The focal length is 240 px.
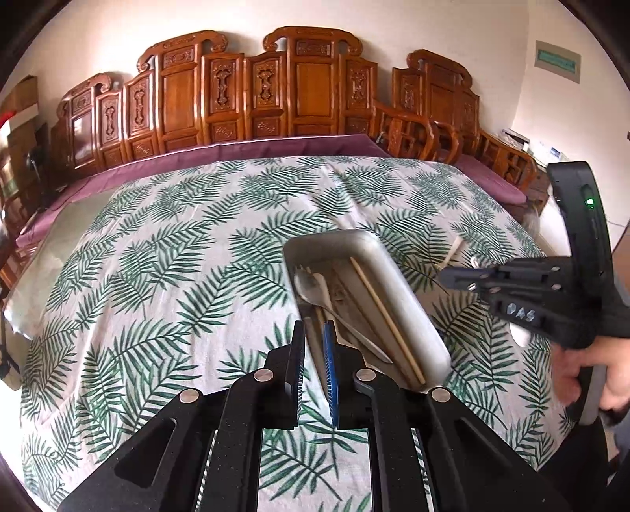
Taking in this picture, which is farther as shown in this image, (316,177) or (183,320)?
(316,177)

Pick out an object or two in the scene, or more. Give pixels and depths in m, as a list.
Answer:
- spoon (315,284): 0.284 m
- metal tray (414,299): 0.234 m

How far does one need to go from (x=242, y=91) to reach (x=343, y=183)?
0.921m

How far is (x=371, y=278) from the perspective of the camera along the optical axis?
0.314 metres

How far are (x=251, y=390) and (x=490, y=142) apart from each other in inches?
69.87

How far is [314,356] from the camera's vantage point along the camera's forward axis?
231 millimetres

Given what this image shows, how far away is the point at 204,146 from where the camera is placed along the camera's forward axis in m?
0.999

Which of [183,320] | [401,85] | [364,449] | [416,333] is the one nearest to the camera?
[364,449]

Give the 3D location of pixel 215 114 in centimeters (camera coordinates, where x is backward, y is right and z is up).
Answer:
(-96.4, -50.1, 77.6)

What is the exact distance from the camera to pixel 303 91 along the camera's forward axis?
99.0 centimetres

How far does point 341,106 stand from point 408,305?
120.4 cm

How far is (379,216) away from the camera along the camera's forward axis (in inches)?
16.82

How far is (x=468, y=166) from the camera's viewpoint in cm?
101.6

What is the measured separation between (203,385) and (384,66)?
5.125ft

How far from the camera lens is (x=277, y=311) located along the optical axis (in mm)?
277

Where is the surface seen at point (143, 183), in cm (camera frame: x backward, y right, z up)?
(-50.8, -46.7, 23.1)

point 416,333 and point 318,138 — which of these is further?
point 318,138

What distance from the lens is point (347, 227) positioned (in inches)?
15.49
